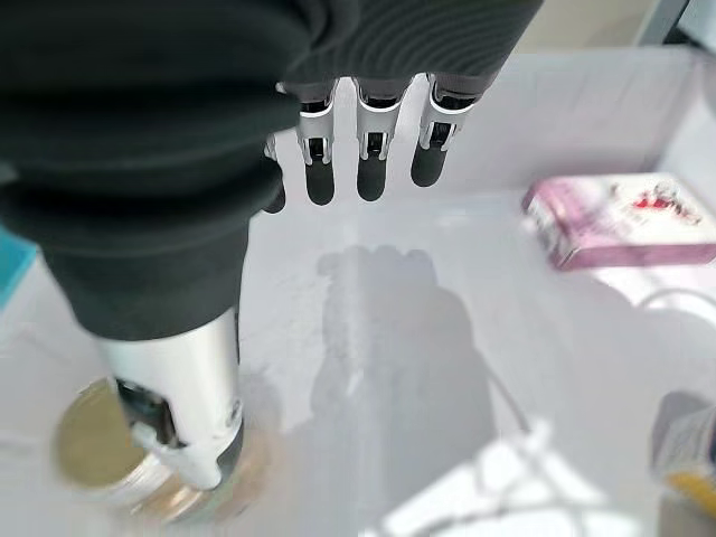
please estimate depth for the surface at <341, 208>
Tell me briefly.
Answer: It's 28.2 cm away.
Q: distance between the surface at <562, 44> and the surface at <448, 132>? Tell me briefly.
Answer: I get 48.3 cm.
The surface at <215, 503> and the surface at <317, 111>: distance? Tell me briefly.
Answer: Around 18.0 cm.
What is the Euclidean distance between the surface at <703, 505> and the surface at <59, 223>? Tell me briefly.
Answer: I get 24.6 cm.
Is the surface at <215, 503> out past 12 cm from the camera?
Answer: Yep.
